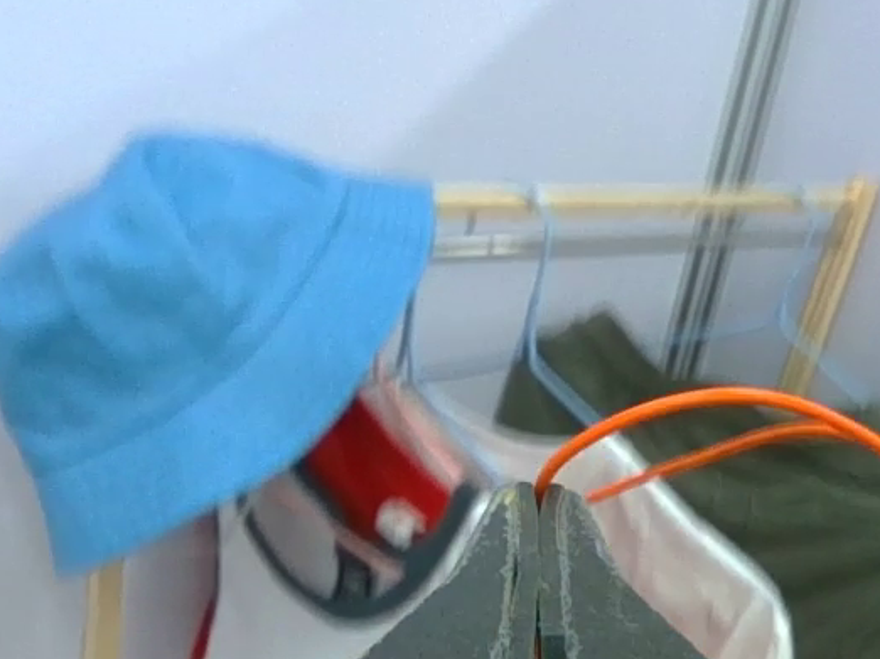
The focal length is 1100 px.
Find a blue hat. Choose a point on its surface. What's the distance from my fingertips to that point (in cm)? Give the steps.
Where the fingertips would meet: at (541, 517), depth ≈ 14.9 cm
Blue hat: at (189, 305), depth ≈ 50.3 cm
Forward = object depth - fingertip depth = 50.3 - 14.9 = 35.4 cm
Right of the fingertips ≈ -16.3 cm
Down from the fingertips ≈ -5.2 cm
Total distance = √(forward² + right² + down²) = √(35.4² + (-16.3)² + (-5.2)²) = 39.3 cm
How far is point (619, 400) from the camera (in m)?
0.91
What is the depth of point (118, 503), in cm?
49.6
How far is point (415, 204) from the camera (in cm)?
58.4
